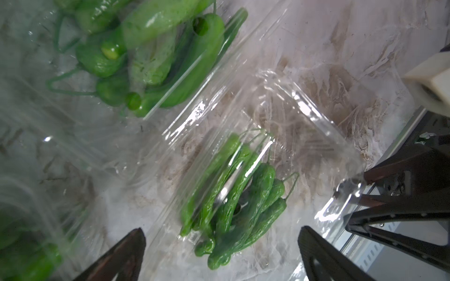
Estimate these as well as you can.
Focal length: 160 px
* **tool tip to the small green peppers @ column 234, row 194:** 5.8 cm.
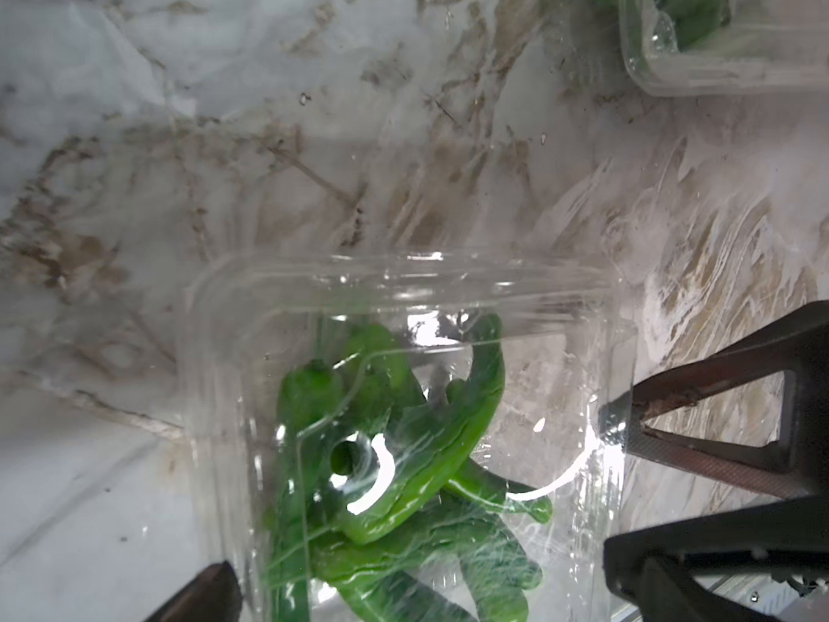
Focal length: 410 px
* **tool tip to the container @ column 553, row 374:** 13.6 cm.
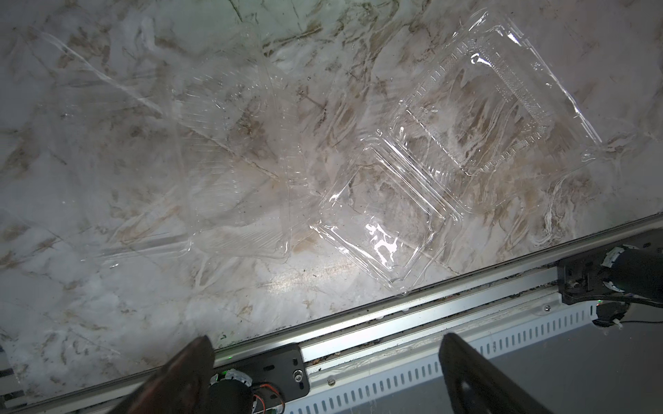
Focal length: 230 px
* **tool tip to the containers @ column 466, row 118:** 33.4 cm.
